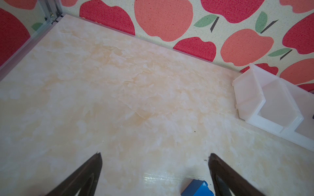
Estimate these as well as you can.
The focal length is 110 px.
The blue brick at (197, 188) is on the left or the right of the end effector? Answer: right
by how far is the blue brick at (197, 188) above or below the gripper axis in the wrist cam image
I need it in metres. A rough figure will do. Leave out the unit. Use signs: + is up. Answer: -0.13
